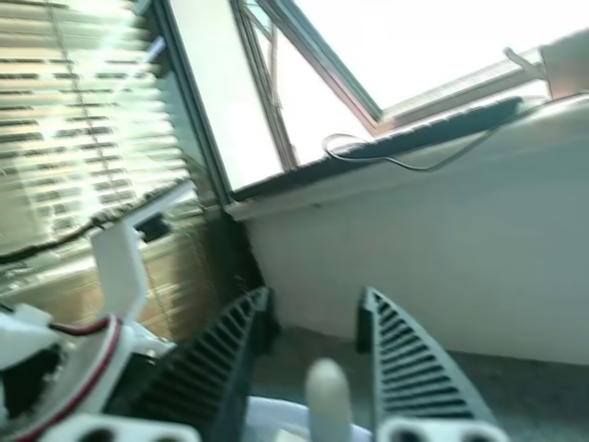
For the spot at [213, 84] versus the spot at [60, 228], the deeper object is the spot at [213, 84].
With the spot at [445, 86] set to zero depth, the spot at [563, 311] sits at -49 centimeters.
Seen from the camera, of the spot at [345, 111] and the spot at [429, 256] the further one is the spot at [345, 111].
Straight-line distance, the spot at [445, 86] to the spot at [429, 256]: 54 centimeters.
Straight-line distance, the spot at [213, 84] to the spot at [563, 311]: 68 centimeters.
